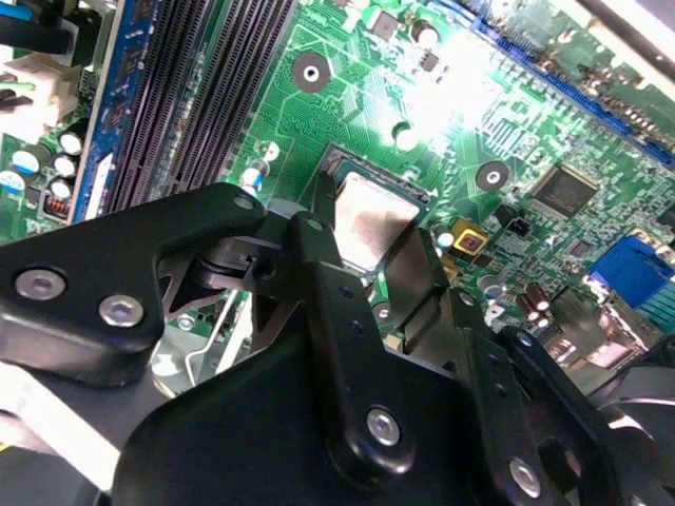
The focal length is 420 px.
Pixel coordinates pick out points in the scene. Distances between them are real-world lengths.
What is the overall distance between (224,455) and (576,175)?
6.06 inches

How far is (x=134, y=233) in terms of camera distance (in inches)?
3.17

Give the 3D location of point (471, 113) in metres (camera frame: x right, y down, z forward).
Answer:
(0.046, -0.046, 0.140)

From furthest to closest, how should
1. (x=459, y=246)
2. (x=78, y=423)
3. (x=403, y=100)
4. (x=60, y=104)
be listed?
(x=459, y=246), (x=403, y=100), (x=60, y=104), (x=78, y=423)

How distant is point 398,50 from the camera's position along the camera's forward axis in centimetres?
12.8

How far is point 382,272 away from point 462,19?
0.10 metres

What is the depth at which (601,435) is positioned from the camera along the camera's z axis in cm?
10.0

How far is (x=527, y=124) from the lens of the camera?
14.3 centimetres

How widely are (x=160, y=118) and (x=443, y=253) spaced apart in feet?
0.37

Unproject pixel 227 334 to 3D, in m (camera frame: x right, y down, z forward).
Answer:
(-0.046, 0.035, 0.175)

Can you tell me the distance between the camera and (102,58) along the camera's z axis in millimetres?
122

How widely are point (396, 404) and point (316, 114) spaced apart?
0.10m

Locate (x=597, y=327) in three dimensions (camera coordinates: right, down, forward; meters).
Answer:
(0.104, 0.031, 0.165)

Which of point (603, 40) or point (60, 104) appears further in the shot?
point (60, 104)

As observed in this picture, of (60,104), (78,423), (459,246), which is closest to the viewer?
(78,423)

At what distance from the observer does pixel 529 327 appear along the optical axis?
0.20 meters

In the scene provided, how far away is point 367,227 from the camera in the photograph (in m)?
0.16

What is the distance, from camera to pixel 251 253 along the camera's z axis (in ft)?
0.35

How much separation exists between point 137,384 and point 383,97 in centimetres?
11.0

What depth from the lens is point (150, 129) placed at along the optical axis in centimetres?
13.2

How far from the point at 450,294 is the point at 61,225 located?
138 mm

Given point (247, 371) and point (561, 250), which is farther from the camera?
point (561, 250)
